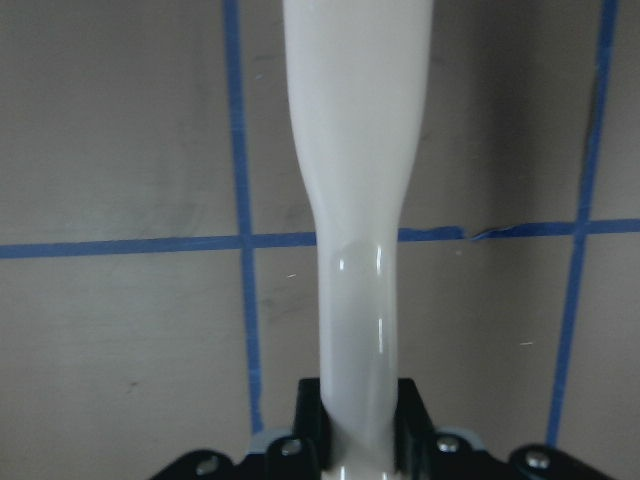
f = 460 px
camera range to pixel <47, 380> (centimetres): 35.4
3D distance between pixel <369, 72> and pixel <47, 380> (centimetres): 36.0
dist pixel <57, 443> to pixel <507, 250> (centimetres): 38.2
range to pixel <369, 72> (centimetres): 11.8
